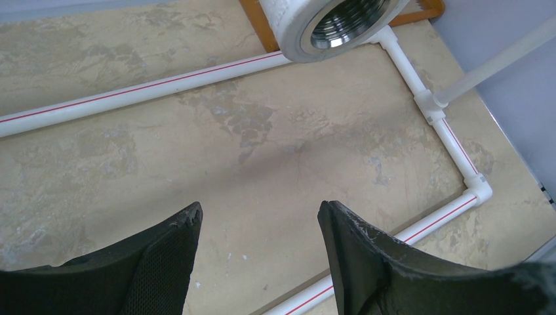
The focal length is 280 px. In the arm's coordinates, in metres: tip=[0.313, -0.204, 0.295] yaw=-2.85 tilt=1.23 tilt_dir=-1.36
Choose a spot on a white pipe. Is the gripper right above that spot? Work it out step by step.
White pipe: pixel (539, 36)
Spot straight below the gripper: (227, 250)
Gap right in the image ≈ 0.366 m
Gap up in the image ≈ 0.258 m
Image right, in the arm's axes = (cos(yaw), sin(yaw)) = (cos(-2.85), sin(-2.85)) = (-0.958, -0.287)
Image up, in the arm's axes = (-sin(yaw), cos(yaw)) = (0.287, -0.958)
Move = gap right * image right + gap up * image up = 0.366 * (-0.958, -0.287) + 0.258 * (0.287, -0.958) = (-0.277, -0.352) m
New position = tip + move = (0.313, -0.204) + (-0.277, -0.352) = (0.036, -0.556) m
Distance to move = sqrt((-0.277)^2 + (-0.352)^2) = 0.448 m
Lined up (within 0.02 m)? 0.448 >= 0.02, so no
